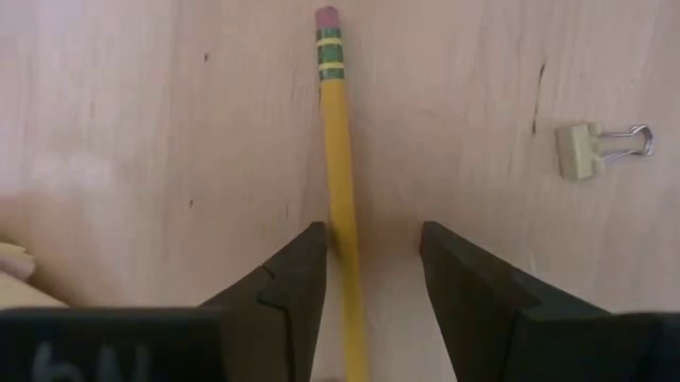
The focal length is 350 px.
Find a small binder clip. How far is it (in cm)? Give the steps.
Location: (584, 159)
Opposite edges: (559, 155), (654, 138)
Apparent size = √((654 - 559)² + (155 - 138)²) = 97 px
Actual size ≈ 2.6 cm
Distance from the camera = focal length · actual size / apparent size = 350 · 2.6 / 97 = 9.4 cm
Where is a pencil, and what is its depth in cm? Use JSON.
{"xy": [329, 37], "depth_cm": 9.8}
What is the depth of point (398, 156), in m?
0.104
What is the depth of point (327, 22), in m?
0.098
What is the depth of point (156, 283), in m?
0.116
